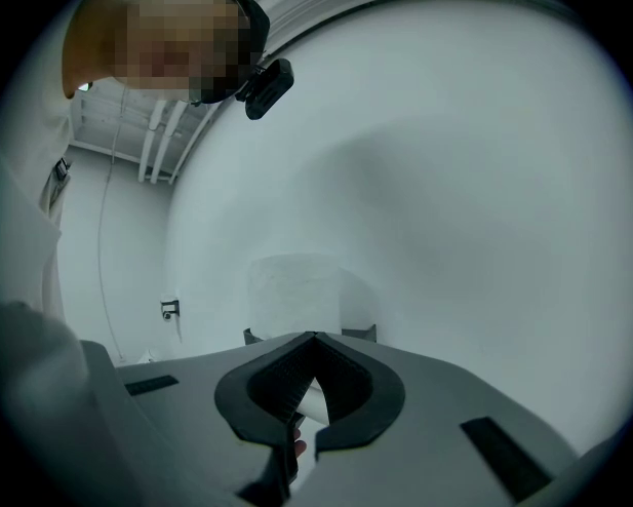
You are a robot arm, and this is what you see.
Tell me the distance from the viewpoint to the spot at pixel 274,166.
34.5 cm
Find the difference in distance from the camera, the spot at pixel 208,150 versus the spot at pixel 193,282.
19.2 cm
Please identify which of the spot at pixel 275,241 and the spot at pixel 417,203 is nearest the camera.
the spot at pixel 417,203
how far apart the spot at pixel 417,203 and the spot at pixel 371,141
13.7 cm
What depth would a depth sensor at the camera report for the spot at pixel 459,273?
14.4 cm
